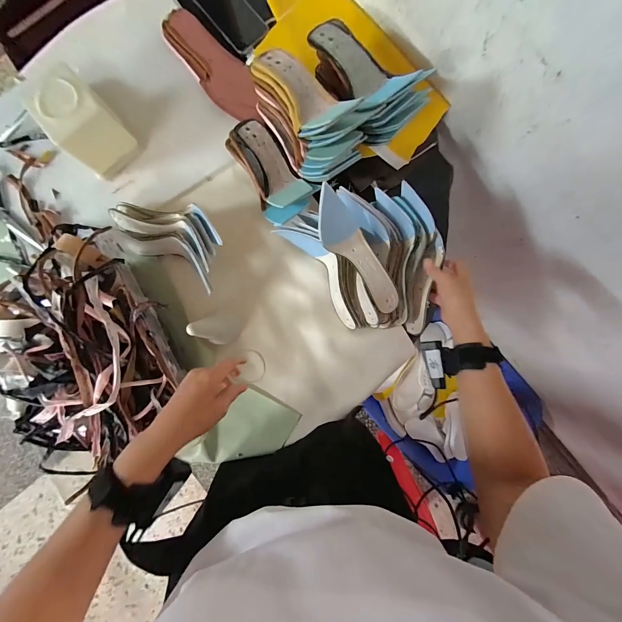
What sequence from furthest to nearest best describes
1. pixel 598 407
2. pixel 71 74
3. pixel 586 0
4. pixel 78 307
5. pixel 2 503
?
pixel 2 503 → pixel 598 407 → pixel 71 74 → pixel 78 307 → pixel 586 0

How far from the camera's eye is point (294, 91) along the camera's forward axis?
1.492ft

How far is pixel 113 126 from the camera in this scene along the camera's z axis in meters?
0.529

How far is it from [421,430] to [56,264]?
112.0 centimetres

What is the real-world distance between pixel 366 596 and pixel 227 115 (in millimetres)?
706

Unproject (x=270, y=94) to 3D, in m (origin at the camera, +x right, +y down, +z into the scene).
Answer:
(-0.067, -0.352, 0.485)

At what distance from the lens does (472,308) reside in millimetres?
422

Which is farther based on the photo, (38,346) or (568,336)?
(568,336)

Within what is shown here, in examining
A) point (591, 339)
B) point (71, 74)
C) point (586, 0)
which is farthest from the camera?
point (591, 339)

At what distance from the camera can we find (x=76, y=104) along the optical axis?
18.78 inches

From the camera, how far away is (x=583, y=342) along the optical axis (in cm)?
71.3

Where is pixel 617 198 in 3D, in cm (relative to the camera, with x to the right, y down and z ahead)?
(44.9, -16.4, 43.8)

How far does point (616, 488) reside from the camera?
1053 mm

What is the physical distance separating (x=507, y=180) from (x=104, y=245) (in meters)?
0.734

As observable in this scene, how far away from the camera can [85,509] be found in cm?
26.8

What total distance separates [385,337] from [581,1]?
473 mm

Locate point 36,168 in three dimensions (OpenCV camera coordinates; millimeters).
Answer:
(-543, -282, 591)

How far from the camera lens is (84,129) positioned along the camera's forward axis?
0.500 meters

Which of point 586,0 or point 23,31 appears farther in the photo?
point 23,31

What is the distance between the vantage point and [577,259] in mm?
548

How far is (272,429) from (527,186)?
25.49 inches

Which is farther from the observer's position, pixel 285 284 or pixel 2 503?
pixel 2 503

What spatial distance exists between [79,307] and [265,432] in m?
0.371
